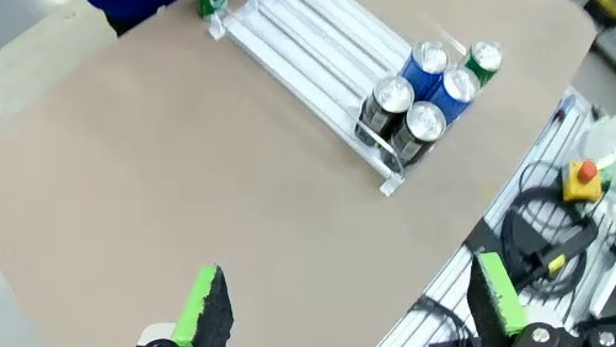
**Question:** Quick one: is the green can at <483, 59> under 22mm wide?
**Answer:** No.

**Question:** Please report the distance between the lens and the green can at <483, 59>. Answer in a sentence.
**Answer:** The green can at <483, 59> sits about 570mm away.

